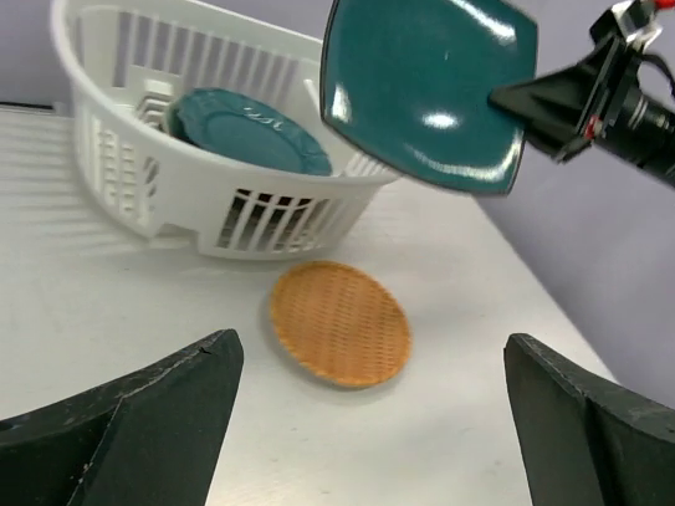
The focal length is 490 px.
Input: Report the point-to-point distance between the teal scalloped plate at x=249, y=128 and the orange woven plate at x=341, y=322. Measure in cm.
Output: 29.5 cm.
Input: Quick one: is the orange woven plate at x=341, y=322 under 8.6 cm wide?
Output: No.
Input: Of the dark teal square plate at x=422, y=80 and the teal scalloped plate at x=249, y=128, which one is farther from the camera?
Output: The teal scalloped plate.
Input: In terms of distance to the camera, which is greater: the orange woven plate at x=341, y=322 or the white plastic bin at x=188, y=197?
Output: The orange woven plate.
